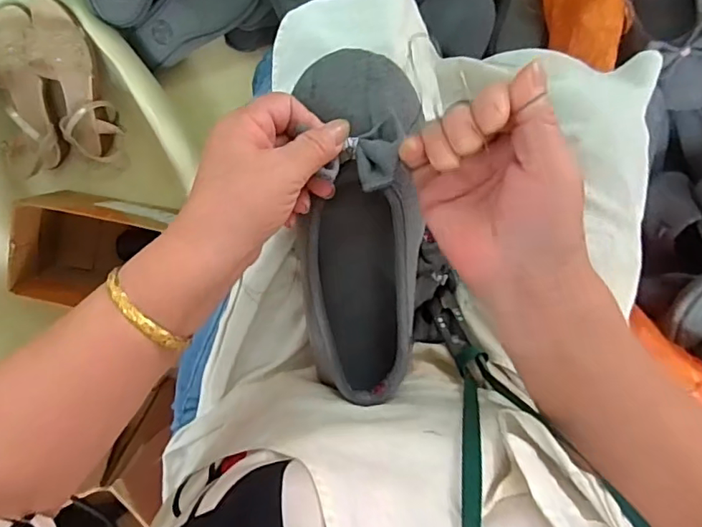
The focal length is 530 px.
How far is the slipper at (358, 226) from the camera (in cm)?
34.4
